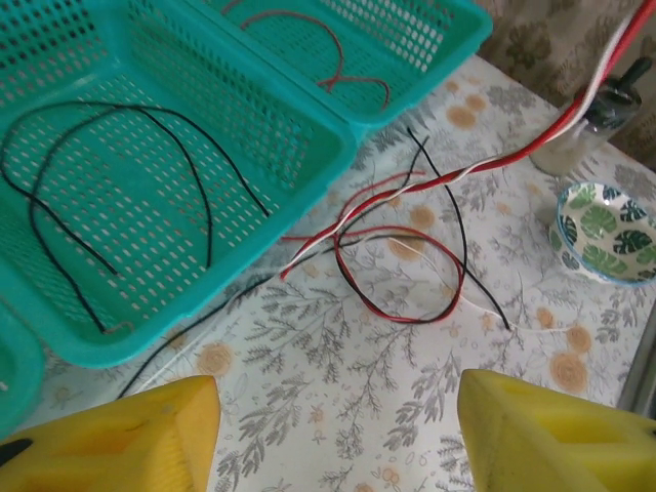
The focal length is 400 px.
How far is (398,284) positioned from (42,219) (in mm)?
338

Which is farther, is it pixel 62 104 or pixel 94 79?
pixel 94 79

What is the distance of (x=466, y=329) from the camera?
0.390m

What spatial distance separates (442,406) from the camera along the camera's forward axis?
352mm

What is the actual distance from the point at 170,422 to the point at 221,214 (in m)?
0.342

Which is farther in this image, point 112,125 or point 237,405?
point 112,125

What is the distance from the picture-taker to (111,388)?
0.313 metres

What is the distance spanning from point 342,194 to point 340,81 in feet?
0.566

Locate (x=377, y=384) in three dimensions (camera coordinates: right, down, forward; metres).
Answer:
(0.041, 0.122, 0.351)

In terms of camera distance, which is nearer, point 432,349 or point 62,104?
point 432,349

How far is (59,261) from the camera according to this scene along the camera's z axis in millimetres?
343

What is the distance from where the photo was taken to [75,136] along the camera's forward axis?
1.333 feet

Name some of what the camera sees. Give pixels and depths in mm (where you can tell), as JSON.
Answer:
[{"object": "white cable", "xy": [461, 174]}, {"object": "black cable", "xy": [462, 231]}, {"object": "leaf-patterned bowl", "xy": [605, 231], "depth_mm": 454}]

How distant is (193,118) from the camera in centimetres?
43.9

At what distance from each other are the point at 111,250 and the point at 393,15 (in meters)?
0.444

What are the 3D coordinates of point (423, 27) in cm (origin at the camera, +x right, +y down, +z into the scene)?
(11.7, -27.8, 50.2)

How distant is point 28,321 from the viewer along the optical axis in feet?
0.748

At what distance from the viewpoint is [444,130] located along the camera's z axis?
1.671 feet
